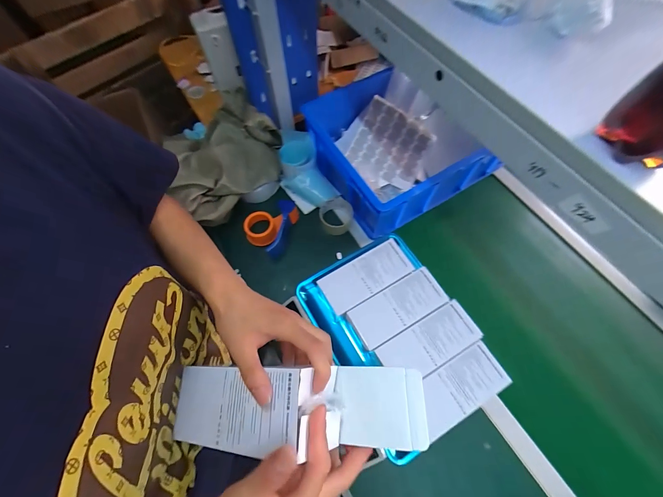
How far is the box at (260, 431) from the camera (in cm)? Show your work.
Opposite edges: (176, 413), (427, 415)
Physical size ≈ 23.4 cm
Size in the image = √((427 − 176)² + (415 − 413)²) = 251 px
Focal length ≈ 280 px
Distance from the camera = focal length × physical size / size in the image = 280 × 23.4 / 251 = 26.1 cm
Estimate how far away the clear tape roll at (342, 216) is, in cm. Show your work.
Opposite edges: (338, 196), (338, 235)
Physical size ≈ 9.7 cm
Size in the image = 235 − 196 = 39 px
Distance from the camera = focal length × physical size / size in the image = 280 × 9.7 / 39 = 69.6 cm
